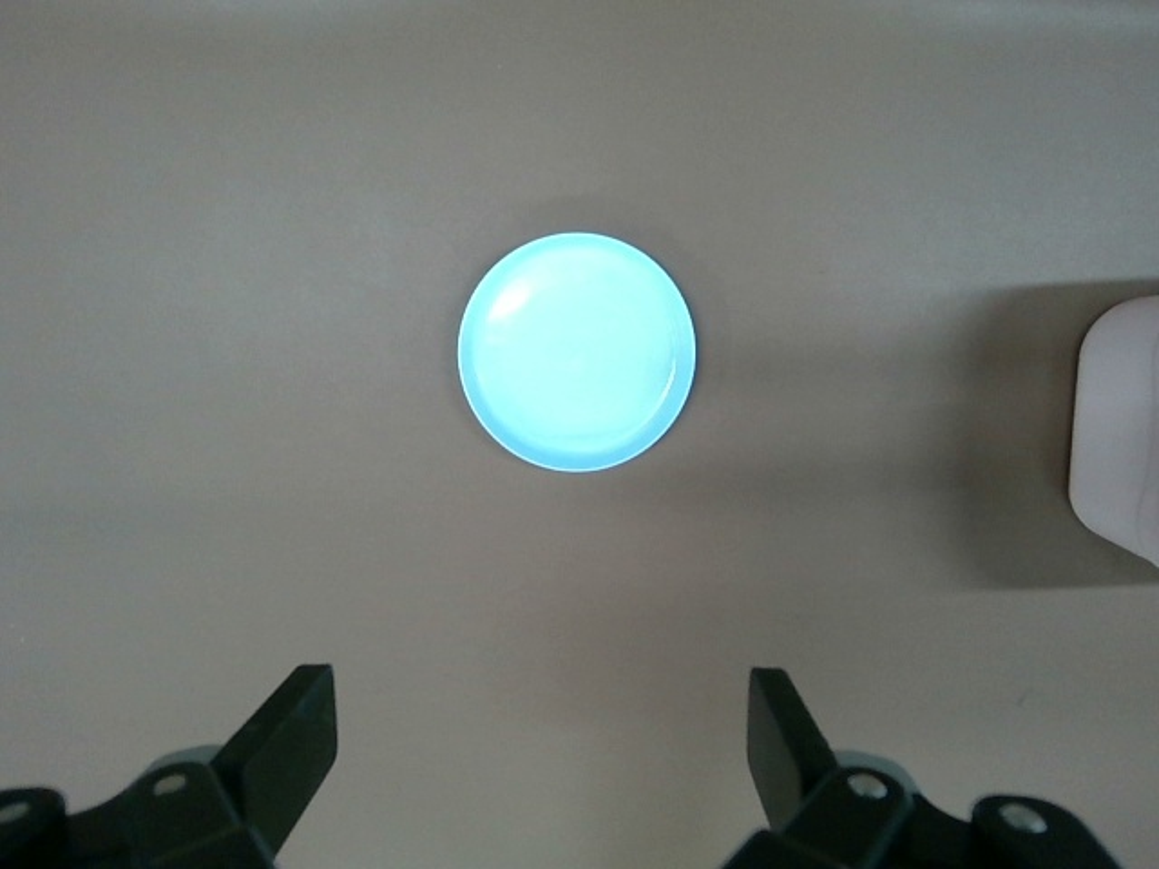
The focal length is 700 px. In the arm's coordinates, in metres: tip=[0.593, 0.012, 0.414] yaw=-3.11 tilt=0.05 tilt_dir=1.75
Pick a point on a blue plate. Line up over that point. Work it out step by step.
Blue plate: pixel (576, 339)
Going straight down, the gripper lands at: (569, 449)
Offset right in the image ≈ 0.008 m
Offset up in the image ≈ 0.089 m
Image right, in the arm's axes = (cos(yaw), sin(yaw)) = (cos(-3.11), sin(-3.11)) = (-1.000, -0.032)
Image up, in the arm's axes = (-sin(yaw), cos(yaw)) = (0.032, -1.000)
Move = offset right × image right + offset up × image up = 0.008 × (-1.000, -0.032) + 0.089 × (0.032, -1.000) = (-0.005, -0.089) m
New position = tip + move = (0.593, 0.012) + (-0.005, -0.089) = (0.588, -0.077) m
Length of the move = √((-0.005)² + (-0.089)²) = 0.089 m
Lined up before moving (within 0.02 m)? 0.089 ≥ 0.02, so no
